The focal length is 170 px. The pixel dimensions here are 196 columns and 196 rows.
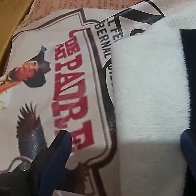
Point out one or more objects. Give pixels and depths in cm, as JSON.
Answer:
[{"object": "printed tablecloth", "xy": [60, 82], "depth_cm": 19.0}]

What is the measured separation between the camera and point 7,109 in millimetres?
175

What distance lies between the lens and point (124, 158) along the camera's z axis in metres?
0.110

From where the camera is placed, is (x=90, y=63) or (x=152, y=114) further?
(x=90, y=63)

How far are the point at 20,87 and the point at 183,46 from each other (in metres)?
0.185

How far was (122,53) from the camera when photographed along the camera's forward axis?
148 mm

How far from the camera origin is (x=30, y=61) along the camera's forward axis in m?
0.212

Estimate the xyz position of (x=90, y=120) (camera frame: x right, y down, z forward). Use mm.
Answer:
(-8, 21, 155)

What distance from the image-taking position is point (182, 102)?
0.362ft

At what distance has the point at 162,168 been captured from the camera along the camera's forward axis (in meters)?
0.096

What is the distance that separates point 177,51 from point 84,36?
127mm

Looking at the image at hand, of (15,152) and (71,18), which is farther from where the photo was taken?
(71,18)

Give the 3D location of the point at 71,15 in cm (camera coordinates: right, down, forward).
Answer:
(-5.2, -14.7, 27.6)

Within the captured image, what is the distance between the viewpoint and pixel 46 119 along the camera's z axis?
16.3 centimetres

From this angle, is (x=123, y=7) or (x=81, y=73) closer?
(x=81, y=73)

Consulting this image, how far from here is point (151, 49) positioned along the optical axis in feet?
0.451

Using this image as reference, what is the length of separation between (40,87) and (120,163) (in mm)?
127

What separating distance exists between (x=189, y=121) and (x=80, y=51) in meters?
0.158
